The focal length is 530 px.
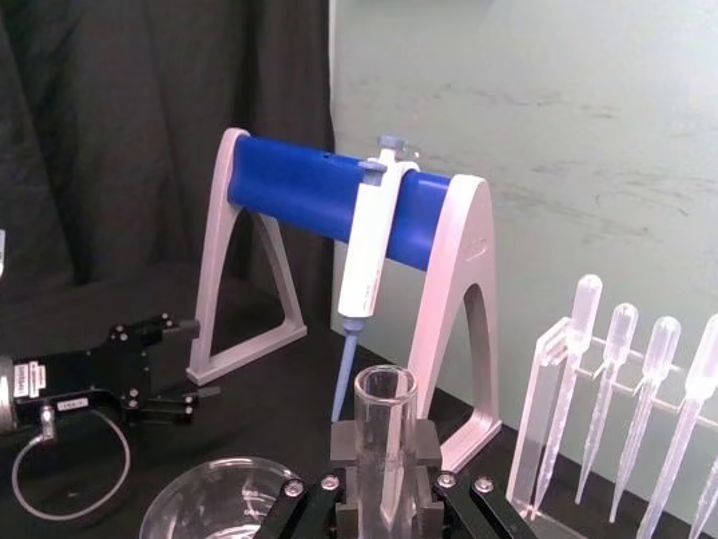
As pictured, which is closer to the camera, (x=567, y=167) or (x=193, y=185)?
(x=567, y=167)

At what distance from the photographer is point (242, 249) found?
101.6 cm

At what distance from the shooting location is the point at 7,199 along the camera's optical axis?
0.708 metres

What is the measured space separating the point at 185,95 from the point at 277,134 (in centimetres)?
18.0

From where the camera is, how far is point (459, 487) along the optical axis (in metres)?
0.137

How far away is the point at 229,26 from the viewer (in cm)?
82.5

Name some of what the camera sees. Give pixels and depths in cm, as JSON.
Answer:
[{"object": "test tube", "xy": [384, 431], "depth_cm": 13.7}]

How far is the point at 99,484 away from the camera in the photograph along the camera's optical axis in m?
0.463

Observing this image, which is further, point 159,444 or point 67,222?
point 67,222

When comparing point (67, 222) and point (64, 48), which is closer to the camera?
point (64, 48)

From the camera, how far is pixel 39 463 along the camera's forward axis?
0.480 metres

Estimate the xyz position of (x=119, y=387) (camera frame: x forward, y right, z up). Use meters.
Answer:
(0.412, -0.191, -0.094)

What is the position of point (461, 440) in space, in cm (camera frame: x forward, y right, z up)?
(51.1, 9.9, -16.6)

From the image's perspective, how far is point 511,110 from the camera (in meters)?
0.756

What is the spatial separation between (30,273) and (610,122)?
83.6cm

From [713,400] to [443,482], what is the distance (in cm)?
23.7

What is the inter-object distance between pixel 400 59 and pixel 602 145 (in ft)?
1.158

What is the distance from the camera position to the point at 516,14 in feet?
2.316
